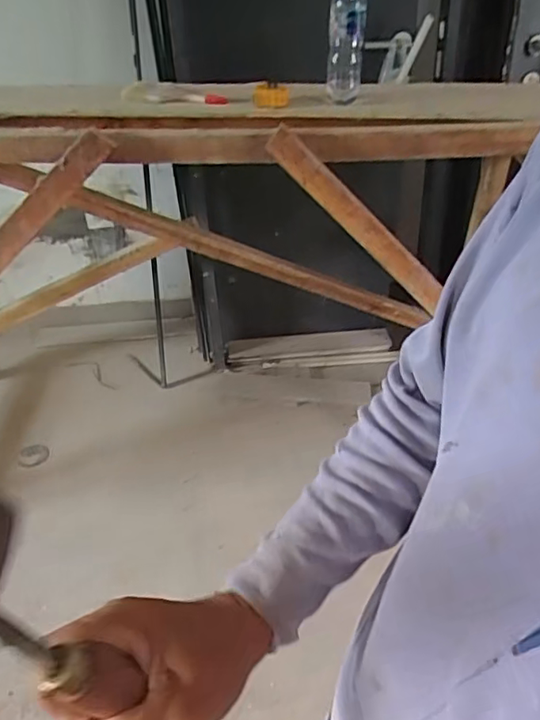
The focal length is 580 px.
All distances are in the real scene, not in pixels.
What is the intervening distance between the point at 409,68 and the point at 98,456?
147.6 centimetres

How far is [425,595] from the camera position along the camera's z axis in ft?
0.876

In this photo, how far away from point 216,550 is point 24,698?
0.541m

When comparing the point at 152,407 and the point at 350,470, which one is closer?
the point at 350,470

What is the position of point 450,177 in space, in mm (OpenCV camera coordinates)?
(481, -483, 1530)

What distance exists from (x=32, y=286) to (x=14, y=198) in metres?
0.294

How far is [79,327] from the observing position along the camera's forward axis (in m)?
2.122

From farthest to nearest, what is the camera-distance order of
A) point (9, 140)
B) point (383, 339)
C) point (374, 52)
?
1. point (383, 339)
2. point (374, 52)
3. point (9, 140)

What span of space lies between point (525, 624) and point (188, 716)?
6.83 inches

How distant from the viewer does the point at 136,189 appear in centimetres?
186.1

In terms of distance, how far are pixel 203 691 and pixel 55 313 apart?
6.445 feet

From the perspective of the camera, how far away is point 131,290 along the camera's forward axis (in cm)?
203.9

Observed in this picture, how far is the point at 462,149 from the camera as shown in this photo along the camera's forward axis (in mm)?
1161

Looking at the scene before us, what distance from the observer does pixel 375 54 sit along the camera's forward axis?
1670mm

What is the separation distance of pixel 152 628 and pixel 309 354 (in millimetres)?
1771

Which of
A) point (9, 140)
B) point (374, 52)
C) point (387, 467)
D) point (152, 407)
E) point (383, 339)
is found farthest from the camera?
point (383, 339)

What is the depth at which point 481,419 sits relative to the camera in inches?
9.61

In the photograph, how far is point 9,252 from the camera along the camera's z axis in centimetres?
113.1

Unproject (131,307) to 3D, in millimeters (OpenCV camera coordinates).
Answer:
(-505, -191, 2152)

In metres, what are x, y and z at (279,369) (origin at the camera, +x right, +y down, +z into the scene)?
(0.035, 0.035, 1.968)

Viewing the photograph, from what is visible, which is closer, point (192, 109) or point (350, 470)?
point (350, 470)

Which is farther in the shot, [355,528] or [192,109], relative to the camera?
[192,109]

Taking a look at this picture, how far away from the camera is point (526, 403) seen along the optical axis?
0.218 meters
